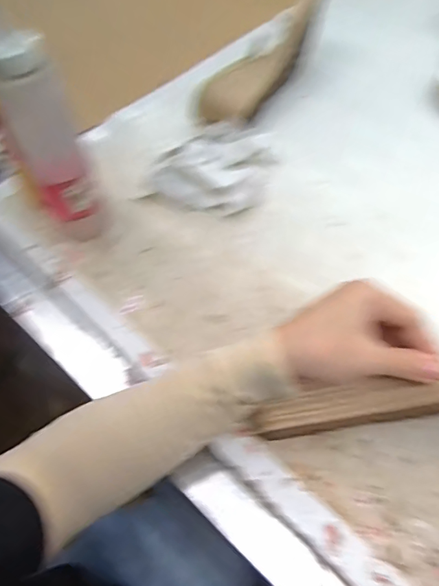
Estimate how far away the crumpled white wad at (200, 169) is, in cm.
50.4
